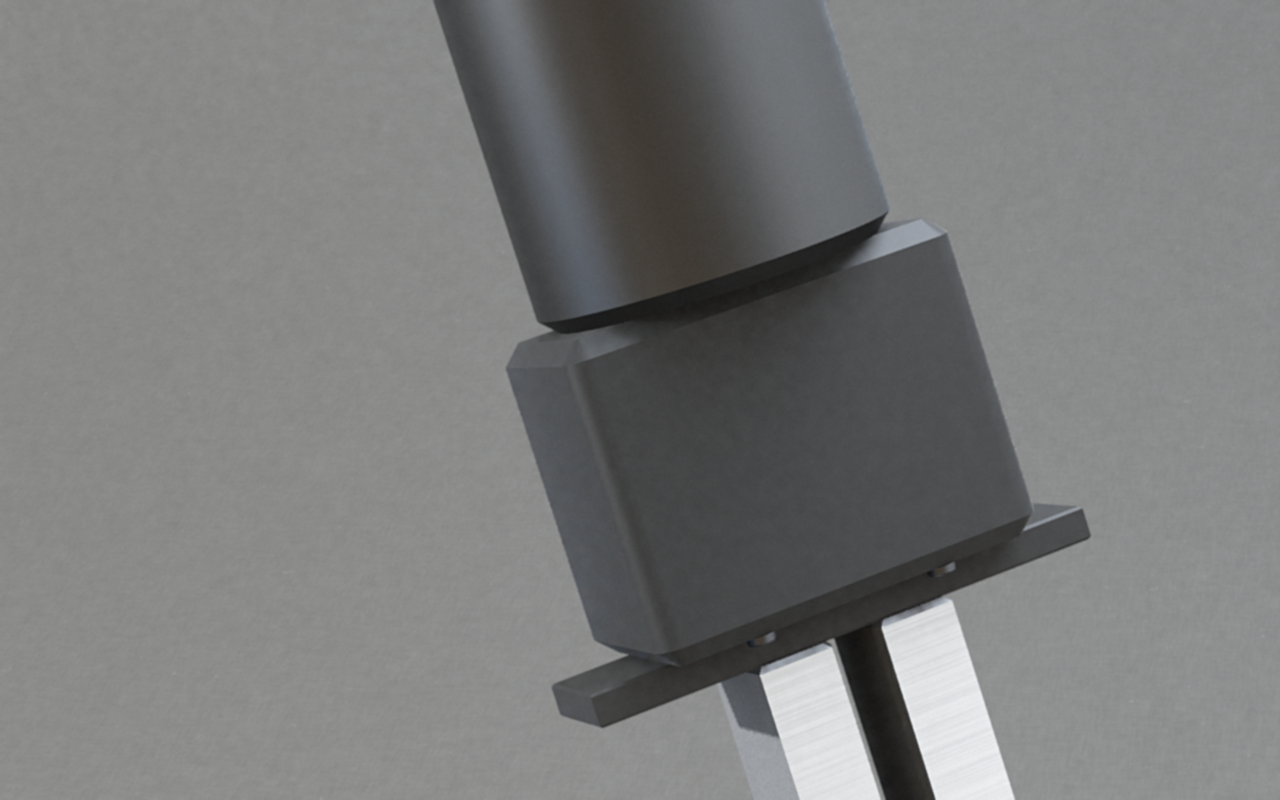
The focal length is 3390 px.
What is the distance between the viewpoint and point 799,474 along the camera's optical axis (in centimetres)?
55.4

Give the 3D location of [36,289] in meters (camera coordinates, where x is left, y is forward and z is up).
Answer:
(0.657, 3.689, 0.120)

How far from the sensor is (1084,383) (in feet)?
10.517

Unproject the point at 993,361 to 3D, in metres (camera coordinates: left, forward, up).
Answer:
(-0.342, 3.273, 0.037)

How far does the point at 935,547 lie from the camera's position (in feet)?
1.843

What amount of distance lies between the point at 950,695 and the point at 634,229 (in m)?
0.099

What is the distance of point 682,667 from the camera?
0.557 meters

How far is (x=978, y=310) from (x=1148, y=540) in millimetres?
549

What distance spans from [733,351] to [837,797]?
0.254ft

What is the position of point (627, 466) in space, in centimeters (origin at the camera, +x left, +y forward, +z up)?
(0.2, 54.5, -1.1)

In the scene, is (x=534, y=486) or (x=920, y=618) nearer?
(x=920, y=618)

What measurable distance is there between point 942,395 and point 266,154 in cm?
351.7

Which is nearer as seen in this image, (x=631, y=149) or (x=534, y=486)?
(x=631, y=149)

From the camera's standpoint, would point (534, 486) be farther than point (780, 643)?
Yes

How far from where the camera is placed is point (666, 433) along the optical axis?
21.52 inches

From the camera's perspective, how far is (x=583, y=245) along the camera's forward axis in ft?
1.789

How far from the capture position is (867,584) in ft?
1.835

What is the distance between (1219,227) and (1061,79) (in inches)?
20.84

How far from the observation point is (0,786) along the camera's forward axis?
268.4 centimetres

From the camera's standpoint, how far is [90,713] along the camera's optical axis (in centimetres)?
278.3

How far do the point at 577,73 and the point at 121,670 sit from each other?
2.365 meters
